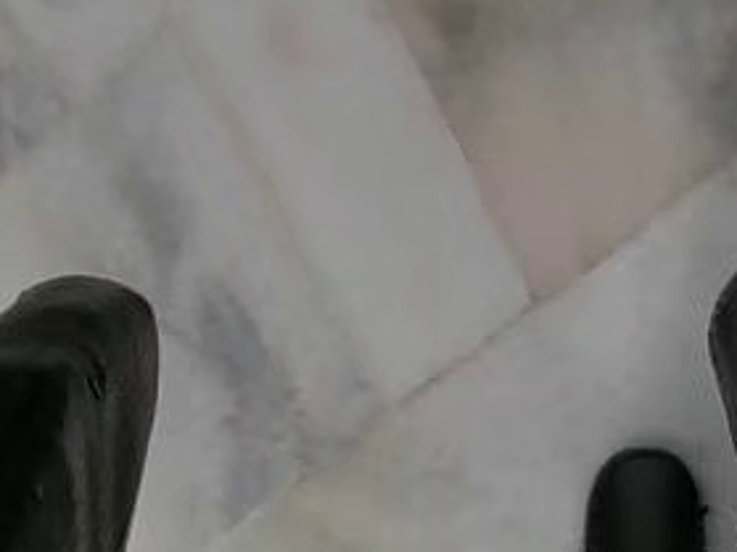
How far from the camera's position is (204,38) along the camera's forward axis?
2.268 feet

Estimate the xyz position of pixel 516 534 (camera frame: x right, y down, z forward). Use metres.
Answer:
(0.091, 0.158, 0.660)

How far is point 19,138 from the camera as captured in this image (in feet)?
2.35

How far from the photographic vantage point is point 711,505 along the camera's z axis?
25.21 inches

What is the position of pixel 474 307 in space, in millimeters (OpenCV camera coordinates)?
(65, 20, 663)

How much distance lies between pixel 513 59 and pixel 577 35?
4.1 centimetres

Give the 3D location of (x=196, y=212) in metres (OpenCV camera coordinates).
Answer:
(-0.109, -0.040, 0.693)

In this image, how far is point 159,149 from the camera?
697mm

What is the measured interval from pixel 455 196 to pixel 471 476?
17.2 cm

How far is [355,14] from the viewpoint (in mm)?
675

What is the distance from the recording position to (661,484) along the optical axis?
24.67 inches

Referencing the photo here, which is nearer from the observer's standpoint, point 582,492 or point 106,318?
point 106,318

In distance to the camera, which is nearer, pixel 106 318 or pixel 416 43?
pixel 106 318

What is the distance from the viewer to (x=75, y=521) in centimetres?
7.5

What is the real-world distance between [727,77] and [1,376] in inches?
24.62

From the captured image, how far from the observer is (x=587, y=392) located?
65.2 centimetres

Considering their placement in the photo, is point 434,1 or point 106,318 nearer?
point 106,318

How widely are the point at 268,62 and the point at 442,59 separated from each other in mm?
111

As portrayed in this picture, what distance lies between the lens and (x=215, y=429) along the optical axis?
0.69 metres

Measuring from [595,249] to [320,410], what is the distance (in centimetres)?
19.7

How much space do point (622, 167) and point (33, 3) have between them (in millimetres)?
399
